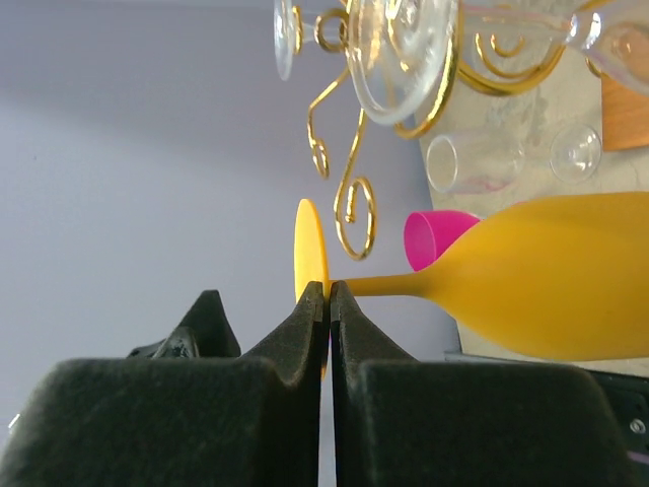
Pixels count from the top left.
- Which one is farther, camera-wise: pixel (x=474, y=186) or pixel (x=264, y=117)?
= pixel (x=264, y=117)
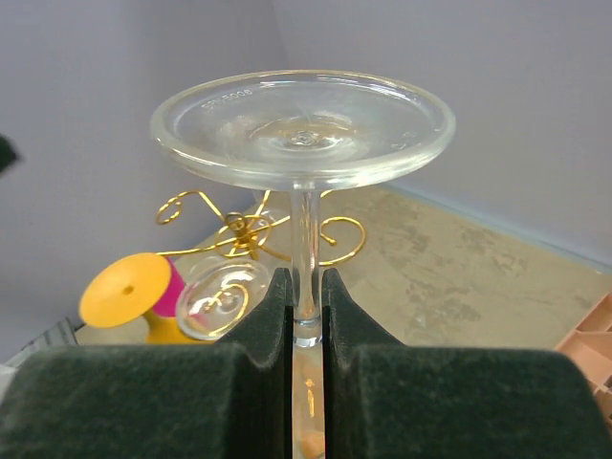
- Which one is farther, camera-wise: pixel (x=575, y=43) or pixel (x=430, y=305)?
= pixel (x=430, y=305)
